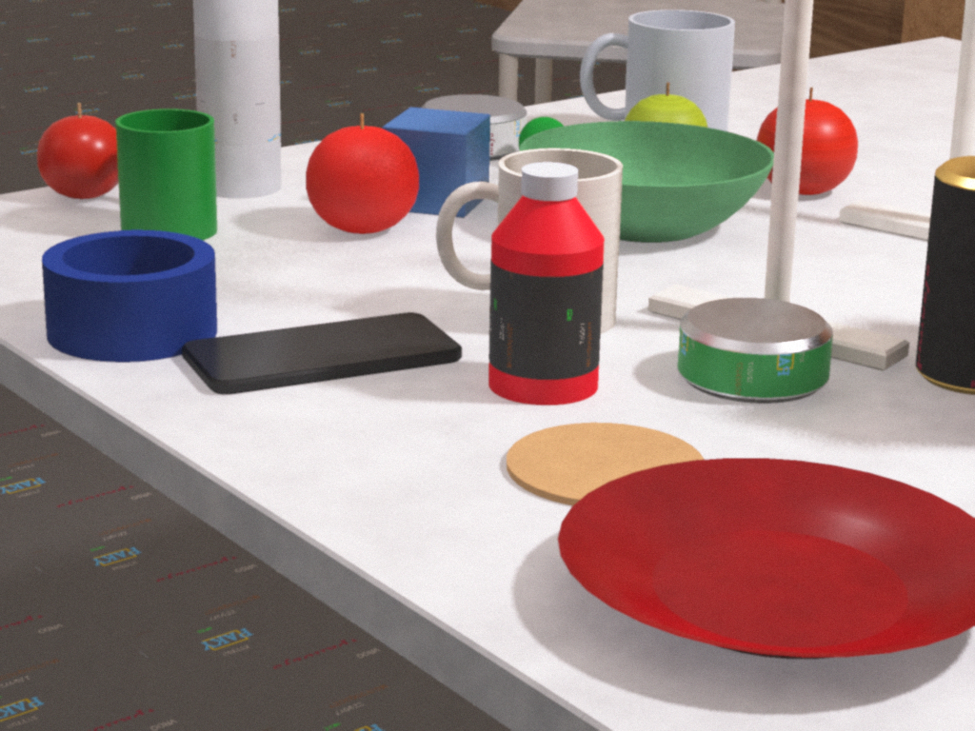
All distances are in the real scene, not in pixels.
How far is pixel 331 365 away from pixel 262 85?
0.379 m

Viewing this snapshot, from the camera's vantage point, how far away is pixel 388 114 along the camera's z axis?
14.627 ft

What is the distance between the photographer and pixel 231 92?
1.418 meters

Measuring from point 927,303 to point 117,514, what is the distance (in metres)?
1.561

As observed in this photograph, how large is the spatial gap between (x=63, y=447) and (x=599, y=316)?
67.64 inches

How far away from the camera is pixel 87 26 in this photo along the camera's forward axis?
5.318 metres

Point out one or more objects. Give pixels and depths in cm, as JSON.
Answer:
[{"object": "bowl", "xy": [670, 166], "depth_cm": 145.5}, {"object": "bottle", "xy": [546, 293], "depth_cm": 105.9}]

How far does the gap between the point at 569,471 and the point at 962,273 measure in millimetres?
258

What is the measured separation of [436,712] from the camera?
205.6 cm

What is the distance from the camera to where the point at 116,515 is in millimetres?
2484

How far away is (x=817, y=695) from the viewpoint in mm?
798

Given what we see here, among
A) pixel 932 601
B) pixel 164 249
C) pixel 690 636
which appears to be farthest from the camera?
pixel 164 249

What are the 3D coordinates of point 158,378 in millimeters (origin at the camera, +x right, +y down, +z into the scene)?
(-183, 7, 1110)

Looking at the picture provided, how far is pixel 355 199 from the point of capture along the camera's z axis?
133.1 centimetres

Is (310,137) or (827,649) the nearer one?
(827,649)

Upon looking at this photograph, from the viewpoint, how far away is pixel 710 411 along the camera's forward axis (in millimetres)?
1079

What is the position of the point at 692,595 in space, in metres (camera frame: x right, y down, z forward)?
(0.089, 0.100, 0.868)

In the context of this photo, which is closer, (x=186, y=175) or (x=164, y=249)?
(x=164, y=249)
